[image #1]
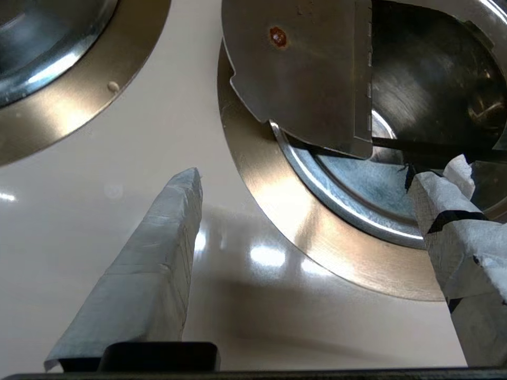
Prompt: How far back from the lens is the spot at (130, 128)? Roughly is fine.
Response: 22 cm

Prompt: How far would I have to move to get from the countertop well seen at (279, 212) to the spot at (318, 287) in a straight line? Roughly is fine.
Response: 5 cm

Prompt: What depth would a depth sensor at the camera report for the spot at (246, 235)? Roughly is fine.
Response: 21 cm

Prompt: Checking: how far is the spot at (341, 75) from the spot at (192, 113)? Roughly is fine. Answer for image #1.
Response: 10 cm

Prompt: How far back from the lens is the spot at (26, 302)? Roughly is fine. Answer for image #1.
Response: 20 cm

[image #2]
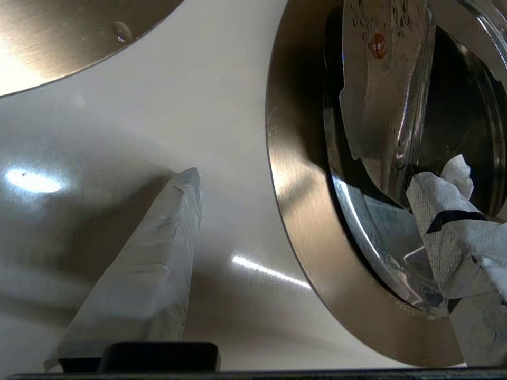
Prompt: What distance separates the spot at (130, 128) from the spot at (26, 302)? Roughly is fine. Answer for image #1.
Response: 11 cm

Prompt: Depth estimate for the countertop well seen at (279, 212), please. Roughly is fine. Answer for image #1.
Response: 22 cm

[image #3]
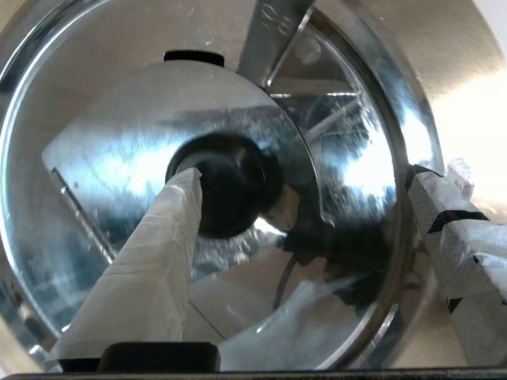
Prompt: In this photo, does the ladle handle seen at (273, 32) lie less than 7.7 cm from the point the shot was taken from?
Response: No

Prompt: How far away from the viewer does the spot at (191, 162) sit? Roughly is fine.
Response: 12 cm

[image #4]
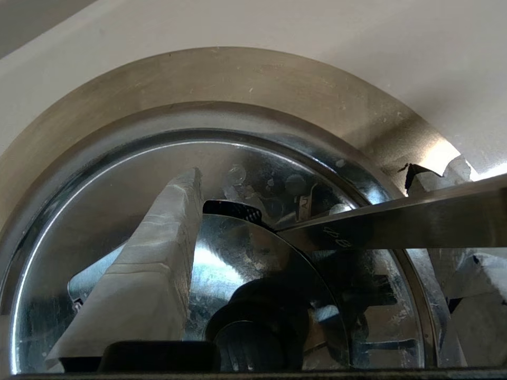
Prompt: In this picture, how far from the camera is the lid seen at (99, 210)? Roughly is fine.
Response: 18 cm

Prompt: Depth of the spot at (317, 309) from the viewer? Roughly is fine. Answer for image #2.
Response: 17 cm

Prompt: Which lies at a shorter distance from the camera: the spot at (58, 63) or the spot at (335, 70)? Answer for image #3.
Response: The spot at (335, 70)

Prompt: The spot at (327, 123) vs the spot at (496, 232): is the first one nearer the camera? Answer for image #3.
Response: No

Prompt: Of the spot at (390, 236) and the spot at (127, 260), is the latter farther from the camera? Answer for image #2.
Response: No

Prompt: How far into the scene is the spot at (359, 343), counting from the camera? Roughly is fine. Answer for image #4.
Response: 15 cm

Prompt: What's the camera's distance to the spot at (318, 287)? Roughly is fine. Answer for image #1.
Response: 21 cm

